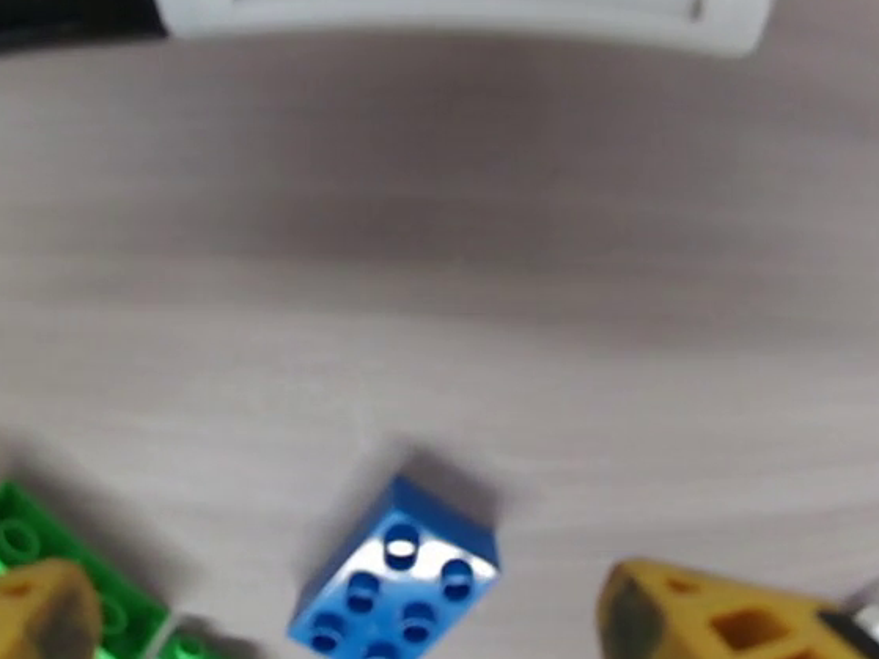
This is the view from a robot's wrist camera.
Question: How much lateral travel brings the tool tip in line with the lone blue lego (centimetres)?
Answer: 0.7cm right.

Question: how far till the fingertips are even with the lone blue lego
Measure in centimetres.
Answer: About 3.6cm.

